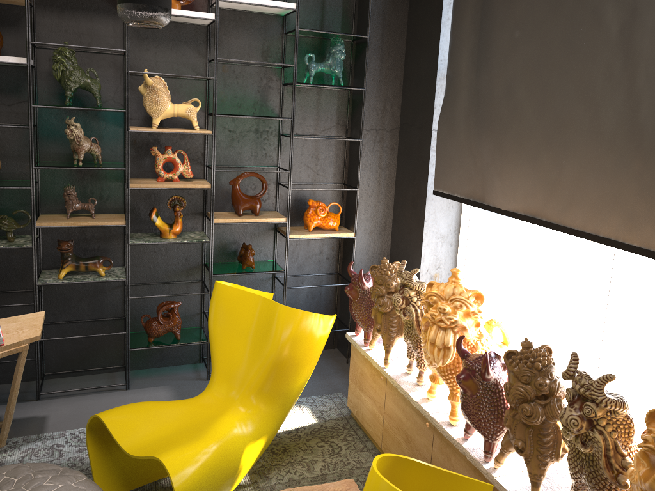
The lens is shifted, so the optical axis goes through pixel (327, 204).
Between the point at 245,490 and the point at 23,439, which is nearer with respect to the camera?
the point at 245,490

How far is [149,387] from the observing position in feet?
11.7

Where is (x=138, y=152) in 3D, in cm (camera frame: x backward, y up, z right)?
(-357, 33, -119)

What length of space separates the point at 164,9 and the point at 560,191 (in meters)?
18.0

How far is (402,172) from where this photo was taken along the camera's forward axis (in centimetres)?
396

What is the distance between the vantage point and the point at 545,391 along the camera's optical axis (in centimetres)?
183

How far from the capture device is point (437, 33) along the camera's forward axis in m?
3.53

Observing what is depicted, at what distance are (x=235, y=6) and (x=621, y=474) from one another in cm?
313

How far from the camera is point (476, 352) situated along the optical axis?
2.29 m

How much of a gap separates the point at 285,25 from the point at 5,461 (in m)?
2.94

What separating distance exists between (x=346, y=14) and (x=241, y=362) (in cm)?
244

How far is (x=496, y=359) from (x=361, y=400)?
1260 mm

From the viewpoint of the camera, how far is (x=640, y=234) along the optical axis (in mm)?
2201

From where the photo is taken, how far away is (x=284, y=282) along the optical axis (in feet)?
12.4

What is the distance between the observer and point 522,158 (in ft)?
9.14

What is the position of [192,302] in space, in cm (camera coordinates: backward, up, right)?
(-386, -67, -92)

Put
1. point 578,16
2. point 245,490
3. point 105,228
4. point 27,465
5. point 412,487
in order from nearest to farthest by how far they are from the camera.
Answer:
point 412,487, point 27,465, point 578,16, point 245,490, point 105,228

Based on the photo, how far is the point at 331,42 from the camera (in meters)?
3.77

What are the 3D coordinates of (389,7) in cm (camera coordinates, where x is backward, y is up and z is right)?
(-381, 133, 42)

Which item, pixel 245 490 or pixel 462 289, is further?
pixel 245 490

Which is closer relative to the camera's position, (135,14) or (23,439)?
(23,439)

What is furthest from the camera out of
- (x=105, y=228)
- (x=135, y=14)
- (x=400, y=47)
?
(x=135, y=14)

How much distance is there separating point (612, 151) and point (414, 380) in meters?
1.36
